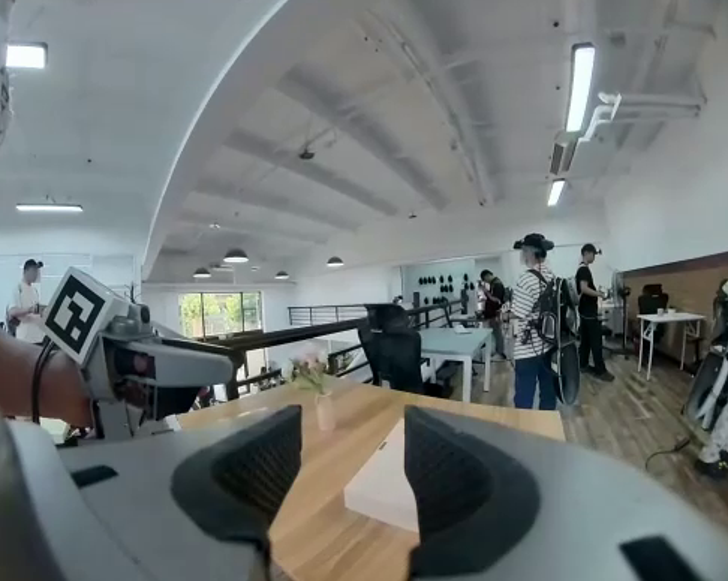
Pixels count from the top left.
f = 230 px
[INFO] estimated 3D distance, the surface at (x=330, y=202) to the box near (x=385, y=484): 5.77 m
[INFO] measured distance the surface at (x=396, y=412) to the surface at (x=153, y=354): 0.80 m
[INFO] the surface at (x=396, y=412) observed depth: 0.77 m
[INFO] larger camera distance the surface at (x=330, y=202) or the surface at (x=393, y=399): the surface at (x=330, y=202)
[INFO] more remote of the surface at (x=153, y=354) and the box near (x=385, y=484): the box near (x=385, y=484)
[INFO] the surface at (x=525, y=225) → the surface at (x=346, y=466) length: 6.22 m
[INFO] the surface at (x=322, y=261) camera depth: 6.73 m
